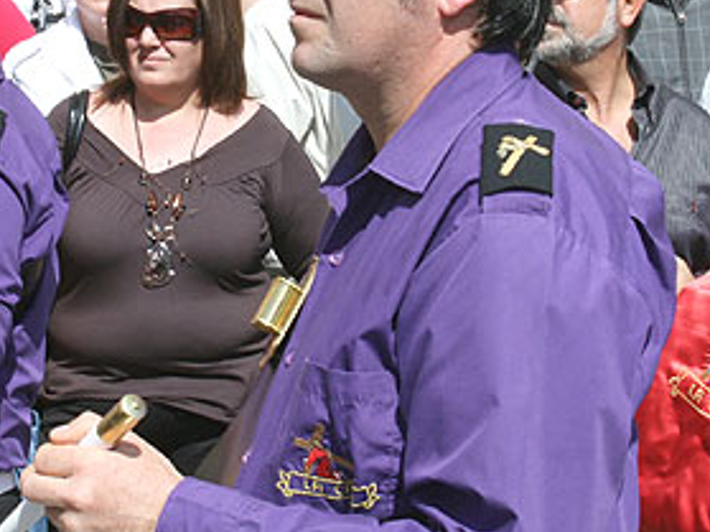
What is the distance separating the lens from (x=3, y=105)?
3.65 meters

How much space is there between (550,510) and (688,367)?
148cm

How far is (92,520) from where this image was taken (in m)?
2.26

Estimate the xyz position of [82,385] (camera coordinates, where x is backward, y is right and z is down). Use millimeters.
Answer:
(-4811, -699, 307)

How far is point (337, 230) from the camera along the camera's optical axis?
2418 mm

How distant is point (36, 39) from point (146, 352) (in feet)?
4.96

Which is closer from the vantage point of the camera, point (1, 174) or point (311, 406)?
point (311, 406)

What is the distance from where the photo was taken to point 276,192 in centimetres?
500

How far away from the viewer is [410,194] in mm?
2282

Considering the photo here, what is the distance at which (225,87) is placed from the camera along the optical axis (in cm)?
512

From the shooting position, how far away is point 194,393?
191 inches

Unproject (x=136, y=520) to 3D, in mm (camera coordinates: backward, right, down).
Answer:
(-2247, -261, 304)

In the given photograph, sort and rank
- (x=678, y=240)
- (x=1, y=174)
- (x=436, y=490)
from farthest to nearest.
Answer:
(x=678, y=240) > (x=1, y=174) > (x=436, y=490)

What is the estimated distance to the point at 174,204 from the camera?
4894 millimetres

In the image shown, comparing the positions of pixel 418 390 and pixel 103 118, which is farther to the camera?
pixel 103 118

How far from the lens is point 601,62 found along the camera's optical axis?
14.3 feet

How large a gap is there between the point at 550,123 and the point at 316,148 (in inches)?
131

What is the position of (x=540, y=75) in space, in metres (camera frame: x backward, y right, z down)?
(-4.38, 0.43, -0.44)

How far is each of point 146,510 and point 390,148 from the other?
1.74 feet

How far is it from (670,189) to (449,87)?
212 centimetres

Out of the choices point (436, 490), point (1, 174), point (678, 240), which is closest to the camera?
point (436, 490)

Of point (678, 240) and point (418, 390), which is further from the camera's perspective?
point (678, 240)

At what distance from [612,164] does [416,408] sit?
1.43 ft
